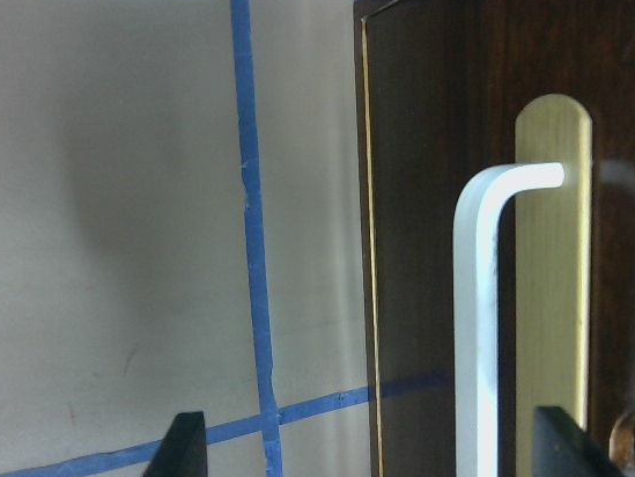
The vector from the surface at column 156, row 30 to the surface at column 20, row 49 has a length of 62 millimetres.
The distance from the camera to the surface at column 590, row 182 is 164 millimetres.
The scene depth at the surface at column 344, row 74 is 310 millimetres.
The camera sees the surface at column 20, row 49 at a depth of 251 millimetres.
Between the surface at column 119, row 244 and the surface at column 486, row 217, the one more in the foreground is the surface at column 486, row 217.
